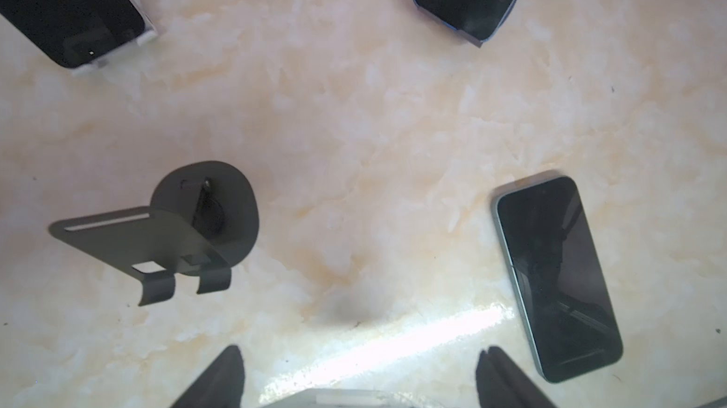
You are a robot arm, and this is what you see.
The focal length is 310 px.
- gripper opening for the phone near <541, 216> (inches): 3
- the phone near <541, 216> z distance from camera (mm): 252
